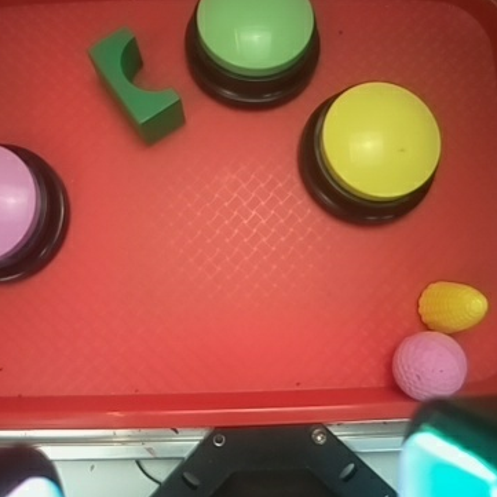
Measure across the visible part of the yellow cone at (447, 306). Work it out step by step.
Actual size ~ 3.9 cm
Endpoints: (419, 300), (484, 316)
Apparent size = sqrt((484 - 419)**2 + (316 - 300)**2) = 67 px
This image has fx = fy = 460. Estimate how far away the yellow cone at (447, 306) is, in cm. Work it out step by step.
Distance from the camera = focal length * actual size / apparent size = 460 * 3.9 / 67 = 26.8 cm
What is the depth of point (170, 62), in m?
0.293
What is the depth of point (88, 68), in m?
0.292
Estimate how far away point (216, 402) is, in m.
0.274
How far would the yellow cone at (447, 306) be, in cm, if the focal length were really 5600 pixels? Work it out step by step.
Distance from the camera = focal length * actual size / apparent size = 5600 * 3.9 / 67 = 326.0 cm
